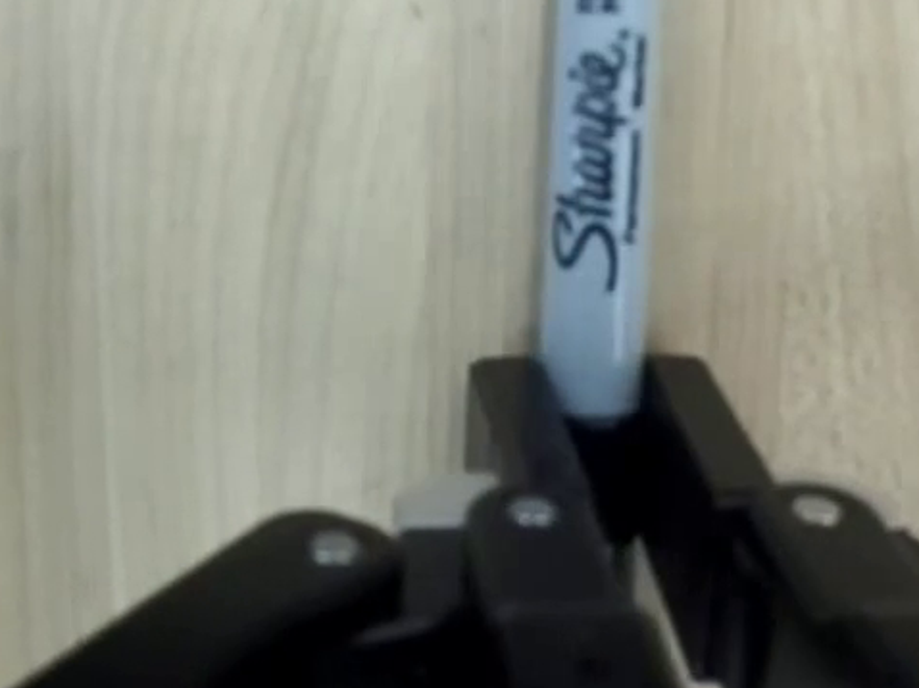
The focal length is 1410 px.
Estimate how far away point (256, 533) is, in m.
0.12
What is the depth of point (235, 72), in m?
0.18
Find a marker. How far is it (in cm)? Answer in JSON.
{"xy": [593, 298], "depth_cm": 16.0}
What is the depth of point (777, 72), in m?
0.17
